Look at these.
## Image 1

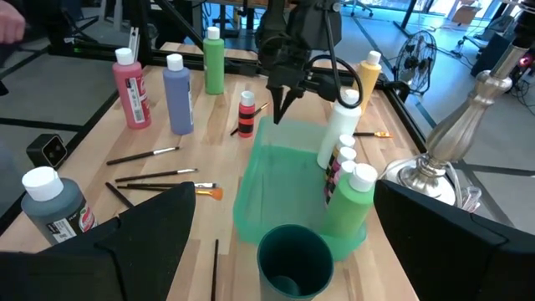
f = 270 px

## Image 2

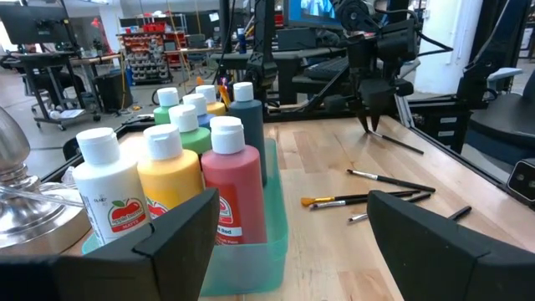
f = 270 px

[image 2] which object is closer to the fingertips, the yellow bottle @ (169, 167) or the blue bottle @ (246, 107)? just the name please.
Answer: The yellow bottle
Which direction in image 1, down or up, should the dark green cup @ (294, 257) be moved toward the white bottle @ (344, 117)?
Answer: Up
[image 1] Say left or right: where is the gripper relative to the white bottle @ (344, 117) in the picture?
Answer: Left
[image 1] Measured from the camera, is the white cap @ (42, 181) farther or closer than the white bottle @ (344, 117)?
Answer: Closer
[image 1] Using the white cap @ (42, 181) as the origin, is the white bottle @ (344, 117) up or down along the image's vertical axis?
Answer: Up
